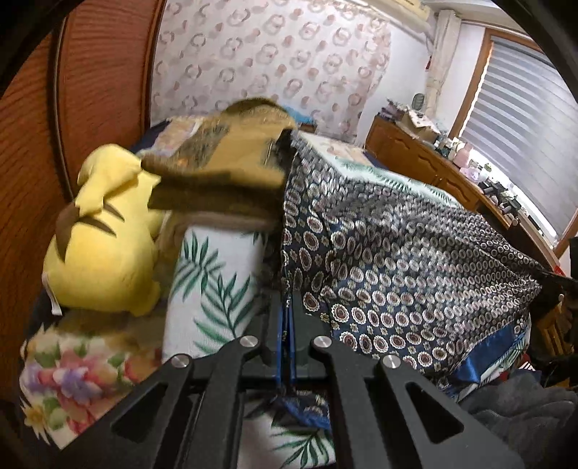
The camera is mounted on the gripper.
Would you say the spot at (186, 129) is behind the spot at (416, 88), depth-wise, from the camera's view?
no
I need the actual distance from the spot at (186, 129) to the spot at (240, 143), not the on-screen one. [inches]
37.5 inches
What distance is the spot at (165, 114) from the camera at? [inches]
62.4 inches
